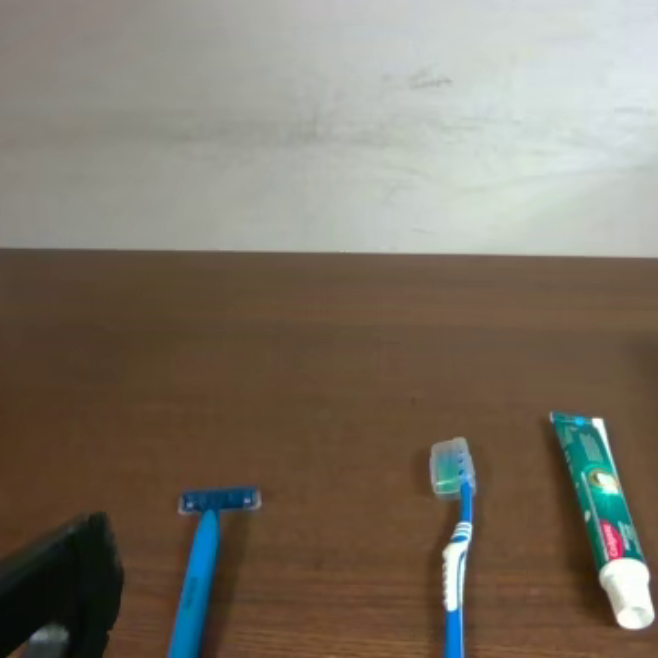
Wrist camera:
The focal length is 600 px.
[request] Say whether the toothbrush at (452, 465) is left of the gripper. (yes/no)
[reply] No
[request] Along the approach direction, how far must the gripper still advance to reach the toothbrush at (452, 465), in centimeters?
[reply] Approx. 20.2 cm.
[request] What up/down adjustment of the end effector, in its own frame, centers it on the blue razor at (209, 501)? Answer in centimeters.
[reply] In the end effector's frame, the vertical correction needed to align with the blue razor at (209, 501) is 15.5 cm down.
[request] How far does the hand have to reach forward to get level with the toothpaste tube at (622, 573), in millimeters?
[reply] That'd be 120 mm.
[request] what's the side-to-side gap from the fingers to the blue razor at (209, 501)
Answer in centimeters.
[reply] Roughly 11.1 cm left for the blue razor at (209, 501).
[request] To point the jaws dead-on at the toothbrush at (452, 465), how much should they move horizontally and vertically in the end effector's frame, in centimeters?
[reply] The sideways and vertical offset from the gripper's axis to the toothbrush at (452, 465) is 2.3 cm right and 14.7 cm down.
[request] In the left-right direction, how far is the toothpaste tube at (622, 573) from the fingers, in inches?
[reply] It comes to 3.7 in right.
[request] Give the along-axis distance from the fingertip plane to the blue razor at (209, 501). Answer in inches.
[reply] It's 7.1 in.
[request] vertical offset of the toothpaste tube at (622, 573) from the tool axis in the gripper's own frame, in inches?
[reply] The gripper's vertical error to the toothpaste tube at (622, 573), expressed in its own frame, is 5.6 in down.
